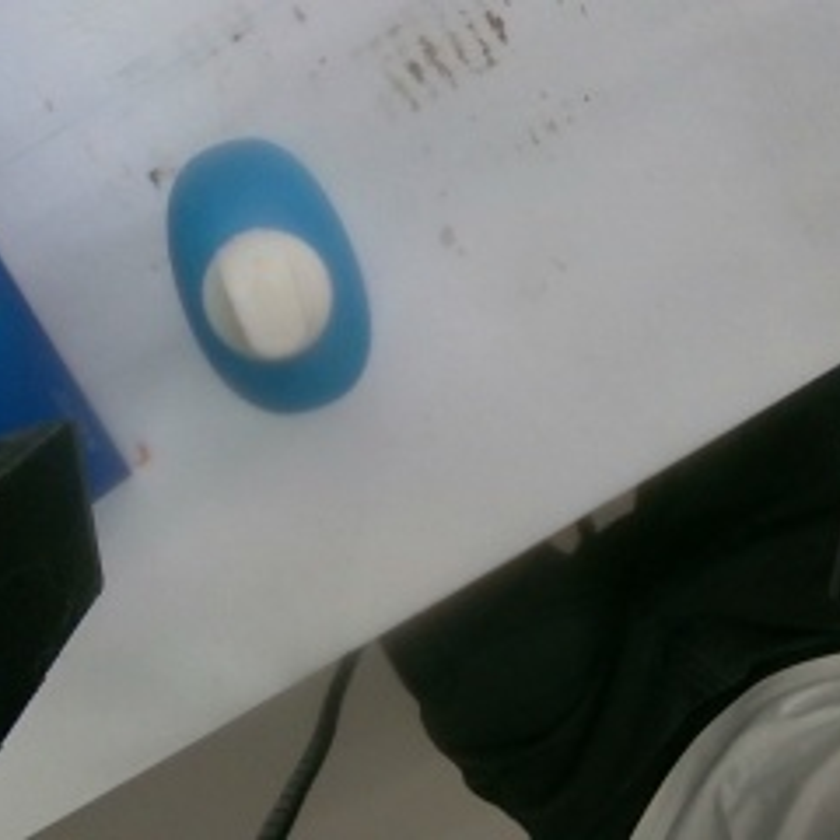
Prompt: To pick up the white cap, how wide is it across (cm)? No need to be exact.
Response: 3

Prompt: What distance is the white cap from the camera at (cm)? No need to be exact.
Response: 19

